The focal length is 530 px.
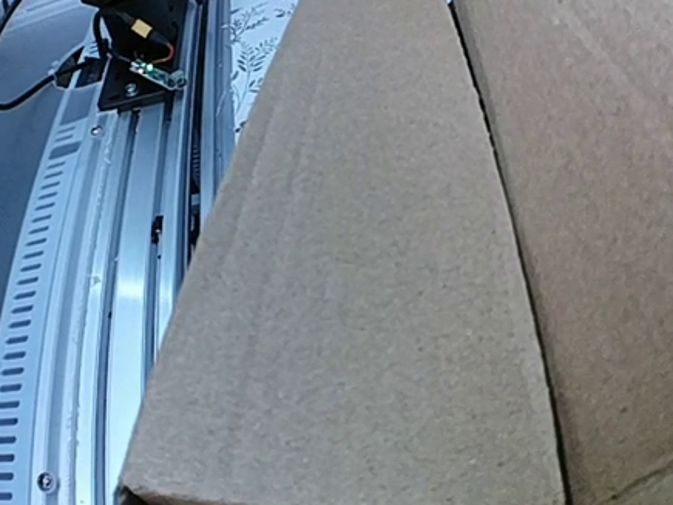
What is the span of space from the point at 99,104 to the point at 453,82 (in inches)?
15.25

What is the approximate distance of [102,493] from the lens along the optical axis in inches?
9.16

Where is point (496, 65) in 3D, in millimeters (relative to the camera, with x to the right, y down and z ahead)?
(33, -39, 102)

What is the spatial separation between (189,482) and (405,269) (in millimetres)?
39

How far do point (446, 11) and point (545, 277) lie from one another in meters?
0.104

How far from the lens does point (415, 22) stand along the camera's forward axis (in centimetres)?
13.5

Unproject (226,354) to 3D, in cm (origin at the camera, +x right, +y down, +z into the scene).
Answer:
(-1.4, 1.3, 6.3)

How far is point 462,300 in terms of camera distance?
0.067m

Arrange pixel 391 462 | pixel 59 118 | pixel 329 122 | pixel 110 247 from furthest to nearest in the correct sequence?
pixel 59 118
pixel 110 247
pixel 329 122
pixel 391 462

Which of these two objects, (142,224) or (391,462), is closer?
(391,462)

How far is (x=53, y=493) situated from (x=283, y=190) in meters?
0.245

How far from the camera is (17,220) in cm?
34.8

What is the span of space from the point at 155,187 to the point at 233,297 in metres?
0.309

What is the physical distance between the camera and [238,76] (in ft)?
1.374

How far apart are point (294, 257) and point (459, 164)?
0.111 feet

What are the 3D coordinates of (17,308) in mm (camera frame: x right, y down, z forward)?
(-208, 40, 302)

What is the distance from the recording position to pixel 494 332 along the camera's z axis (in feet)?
0.207

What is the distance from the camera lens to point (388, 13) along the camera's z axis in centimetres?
14.1

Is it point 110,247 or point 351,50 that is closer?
point 351,50

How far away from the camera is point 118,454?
0.804 ft

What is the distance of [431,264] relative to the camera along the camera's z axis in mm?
72

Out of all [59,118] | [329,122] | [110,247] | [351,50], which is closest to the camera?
[329,122]

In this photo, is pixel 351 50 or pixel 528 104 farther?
pixel 351 50
